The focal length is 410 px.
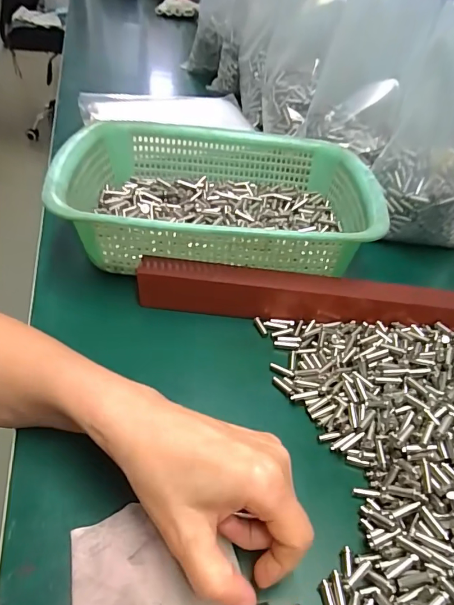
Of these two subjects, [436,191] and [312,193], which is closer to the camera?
[436,191]

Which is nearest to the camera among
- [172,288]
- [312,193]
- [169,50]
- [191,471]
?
[191,471]

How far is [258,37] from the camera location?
730 mm

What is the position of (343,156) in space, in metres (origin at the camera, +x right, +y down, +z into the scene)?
(0.135, -0.159, 0.486)

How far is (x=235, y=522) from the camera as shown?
198 mm

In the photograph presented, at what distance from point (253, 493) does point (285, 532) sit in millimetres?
26

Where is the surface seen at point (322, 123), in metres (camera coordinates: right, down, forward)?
(0.120, -0.213, 0.535)

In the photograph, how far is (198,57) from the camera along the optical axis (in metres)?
0.93

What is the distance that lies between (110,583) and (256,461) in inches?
4.21

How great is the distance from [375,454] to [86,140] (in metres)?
0.40

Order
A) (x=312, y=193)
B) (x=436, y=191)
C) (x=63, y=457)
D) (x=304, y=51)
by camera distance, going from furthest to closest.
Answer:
(x=304, y=51), (x=312, y=193), (x=436, y=191), (x=63, y=457)

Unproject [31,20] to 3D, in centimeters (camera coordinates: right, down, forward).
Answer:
(-89.8, -127.7, 223.4)

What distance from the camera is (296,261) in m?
0.37

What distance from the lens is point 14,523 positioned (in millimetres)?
223

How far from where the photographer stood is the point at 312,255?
36.8 centimetres

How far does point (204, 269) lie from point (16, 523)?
0.765 feet

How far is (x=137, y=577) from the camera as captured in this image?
0.656 feet

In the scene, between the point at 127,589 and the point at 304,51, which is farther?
the point at 304,51

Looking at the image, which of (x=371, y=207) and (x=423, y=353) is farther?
(x=371, y=207)

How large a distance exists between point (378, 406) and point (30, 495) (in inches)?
9.23

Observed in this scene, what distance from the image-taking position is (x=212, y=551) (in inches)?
6.78

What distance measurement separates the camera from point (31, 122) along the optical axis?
8.407 feet

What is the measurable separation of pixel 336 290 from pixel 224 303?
10.0cm
